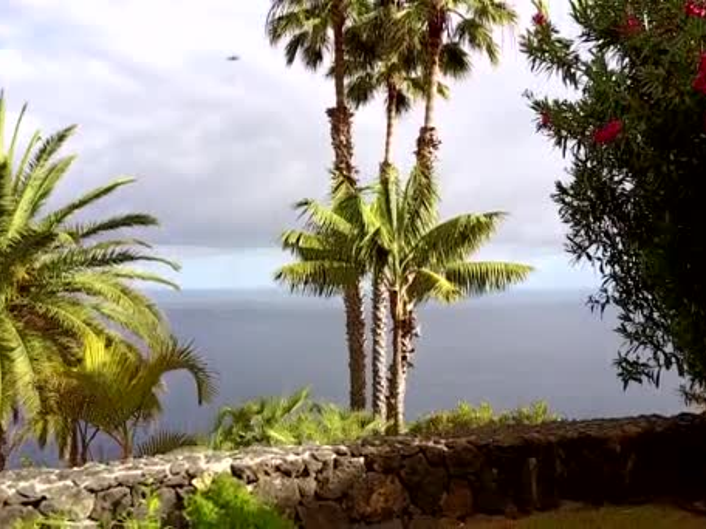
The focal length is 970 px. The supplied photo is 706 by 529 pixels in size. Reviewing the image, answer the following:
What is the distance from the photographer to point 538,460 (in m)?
10.0

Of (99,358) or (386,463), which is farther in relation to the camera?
(99,358)

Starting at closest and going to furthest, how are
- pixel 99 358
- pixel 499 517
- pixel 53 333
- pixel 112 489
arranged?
pixel 112 489 < pixel 499 517 < pixel 99 358 < pixel 53 333

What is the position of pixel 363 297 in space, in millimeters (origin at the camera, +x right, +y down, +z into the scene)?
(259, 854, 24796)

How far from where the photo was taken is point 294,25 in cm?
2826

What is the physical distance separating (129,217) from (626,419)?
10.3 meters

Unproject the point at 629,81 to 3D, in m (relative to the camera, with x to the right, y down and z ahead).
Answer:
(2.43, -1.61, 8.48)

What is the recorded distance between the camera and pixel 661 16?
8.02 m

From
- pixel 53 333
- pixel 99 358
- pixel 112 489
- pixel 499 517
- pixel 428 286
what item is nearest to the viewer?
pixel 112 489

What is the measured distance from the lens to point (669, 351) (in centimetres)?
969

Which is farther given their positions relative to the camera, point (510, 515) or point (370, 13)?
point (370, 13)

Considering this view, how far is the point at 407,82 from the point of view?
29.2 metres

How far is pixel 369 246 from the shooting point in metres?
22.2

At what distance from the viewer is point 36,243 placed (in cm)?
1606

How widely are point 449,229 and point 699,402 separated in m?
8.38

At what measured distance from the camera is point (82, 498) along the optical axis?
8.02 meters

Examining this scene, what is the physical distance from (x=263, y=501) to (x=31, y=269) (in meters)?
9.90

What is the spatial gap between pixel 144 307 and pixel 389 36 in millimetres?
11806

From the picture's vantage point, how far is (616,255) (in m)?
9.97

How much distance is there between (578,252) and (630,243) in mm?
702

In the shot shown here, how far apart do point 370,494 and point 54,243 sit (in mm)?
9697

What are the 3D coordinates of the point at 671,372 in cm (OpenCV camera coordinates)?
(351, 119, 1065)
